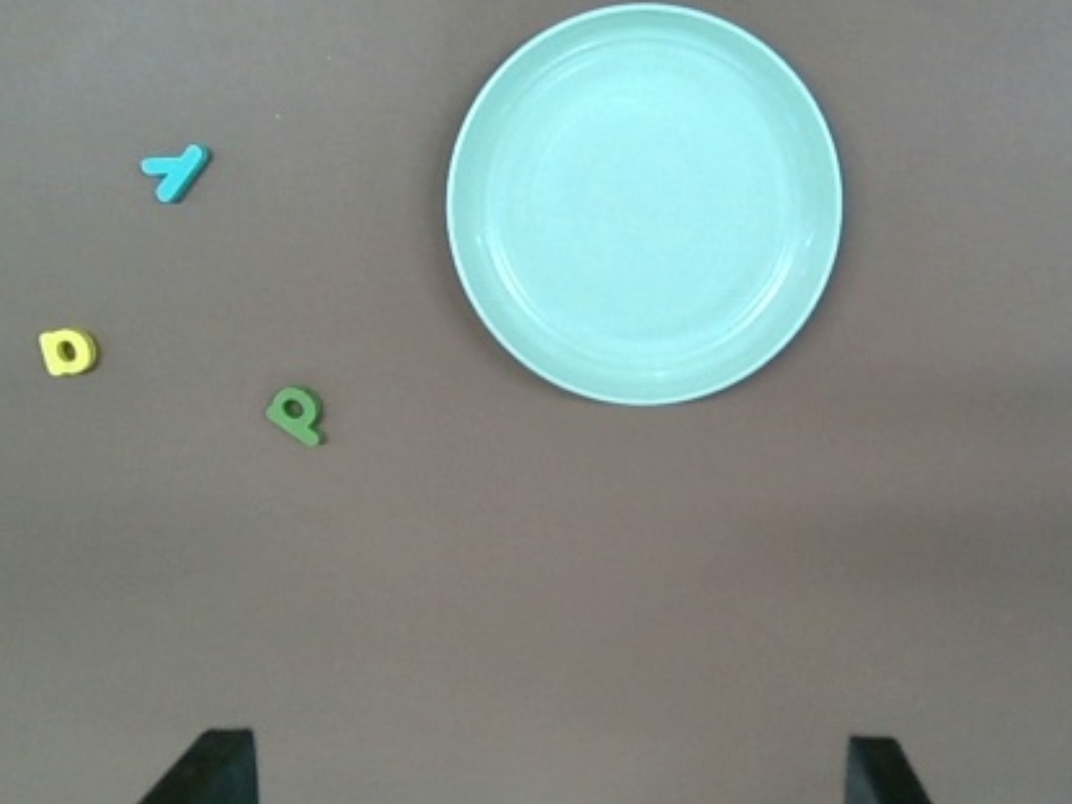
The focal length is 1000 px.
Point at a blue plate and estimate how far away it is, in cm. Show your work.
Pixel: (647, 190)
Edges: (644, 6), (644, 404)
Size in pixels = 404 - 6 = 398 px
Physical size ~ 19.9 cm
Distance = focal length * physical size / size in pixels = 1000 * 19.9 / 398 = 50.0 cm
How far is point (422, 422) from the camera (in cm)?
55.4
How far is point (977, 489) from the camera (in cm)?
56.3
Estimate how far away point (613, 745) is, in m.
0.601
